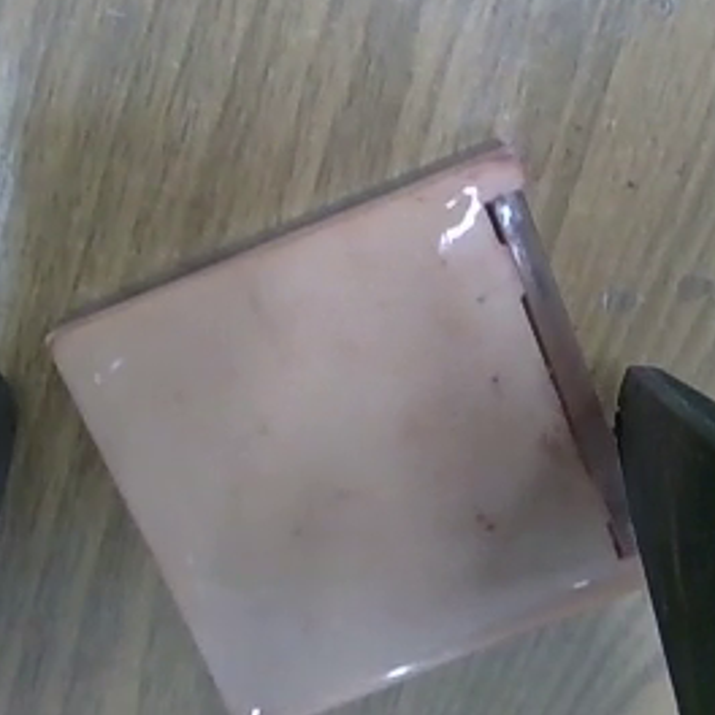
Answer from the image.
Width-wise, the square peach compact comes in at 66 millimeters.
